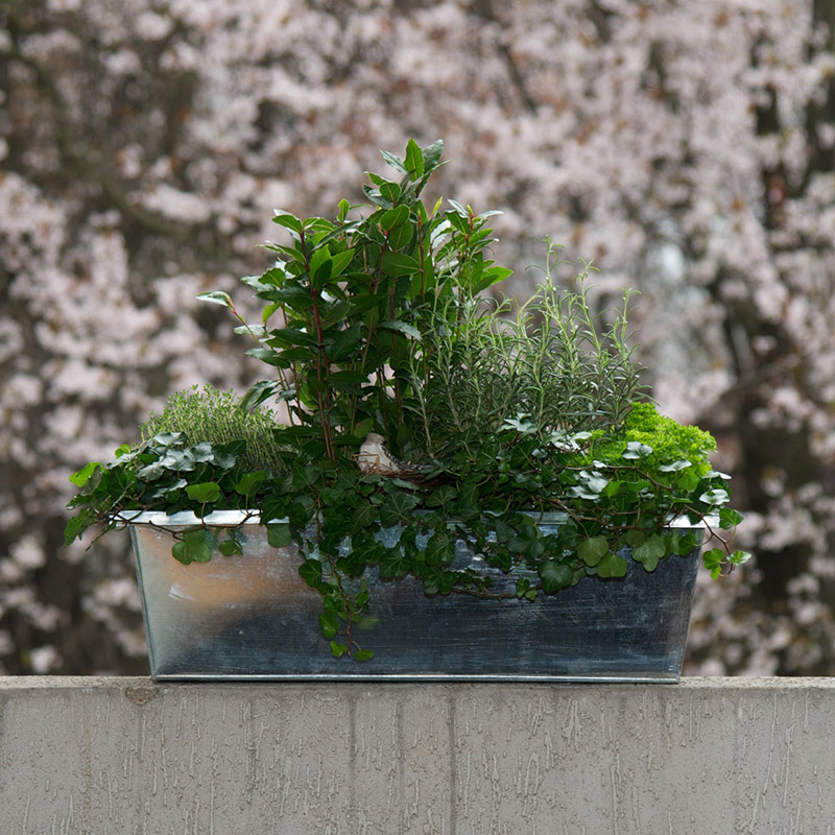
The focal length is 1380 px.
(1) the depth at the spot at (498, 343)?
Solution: 1.438 m or so.
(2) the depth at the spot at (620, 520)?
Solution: 1.365 m or so.
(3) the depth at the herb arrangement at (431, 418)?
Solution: 1.423 m or so.
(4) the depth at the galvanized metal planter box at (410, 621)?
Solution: 1.394 m or so.
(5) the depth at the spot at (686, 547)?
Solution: 1.361 m or so.
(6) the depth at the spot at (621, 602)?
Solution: 1.384 m or so.
